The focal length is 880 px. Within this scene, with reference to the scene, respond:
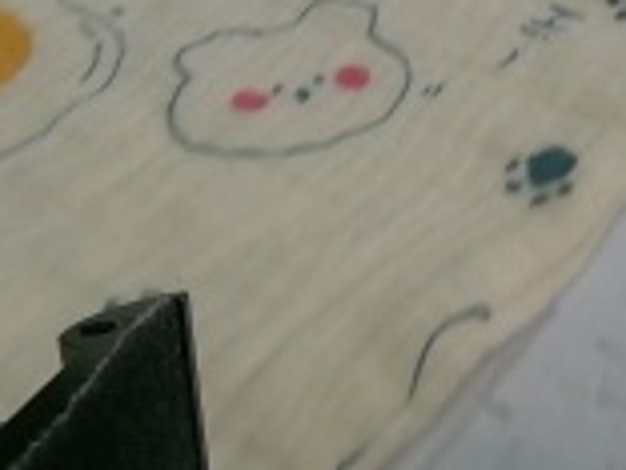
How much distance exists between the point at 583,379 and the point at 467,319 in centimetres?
2.3

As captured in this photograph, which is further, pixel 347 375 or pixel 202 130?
pixel 202 130

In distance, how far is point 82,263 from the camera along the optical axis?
0.579 feet

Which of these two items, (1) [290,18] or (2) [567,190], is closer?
(2) [567,190]

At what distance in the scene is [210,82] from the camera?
207 mm

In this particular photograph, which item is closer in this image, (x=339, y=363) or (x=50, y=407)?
(x=50, y=407)

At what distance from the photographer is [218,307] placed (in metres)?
0.164

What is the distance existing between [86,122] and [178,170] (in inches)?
1.10

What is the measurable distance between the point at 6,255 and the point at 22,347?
0.024m

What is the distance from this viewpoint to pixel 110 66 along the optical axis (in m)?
0.216

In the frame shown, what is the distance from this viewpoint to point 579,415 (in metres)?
0.138

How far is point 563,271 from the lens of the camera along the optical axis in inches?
6.19

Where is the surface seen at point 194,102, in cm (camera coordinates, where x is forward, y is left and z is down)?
(20.4, 2.5, -2.9)

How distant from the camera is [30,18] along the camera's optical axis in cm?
23.3

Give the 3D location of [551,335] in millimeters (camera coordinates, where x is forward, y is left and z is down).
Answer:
(149, -42, 18)

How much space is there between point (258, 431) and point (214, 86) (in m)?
0.090

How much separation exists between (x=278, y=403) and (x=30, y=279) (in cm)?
5.8

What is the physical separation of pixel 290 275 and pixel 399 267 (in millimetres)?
20

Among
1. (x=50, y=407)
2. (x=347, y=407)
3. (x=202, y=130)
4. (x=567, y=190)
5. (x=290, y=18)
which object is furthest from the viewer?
(x=290, y=18)

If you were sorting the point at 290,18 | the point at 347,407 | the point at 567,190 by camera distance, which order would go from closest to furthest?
the point at 347,407 < the point at 567,190 < the point at 290,18

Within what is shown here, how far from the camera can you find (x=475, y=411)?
141mm

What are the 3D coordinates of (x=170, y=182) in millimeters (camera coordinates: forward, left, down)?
(188, 28, -10)

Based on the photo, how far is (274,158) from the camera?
0.616 ft
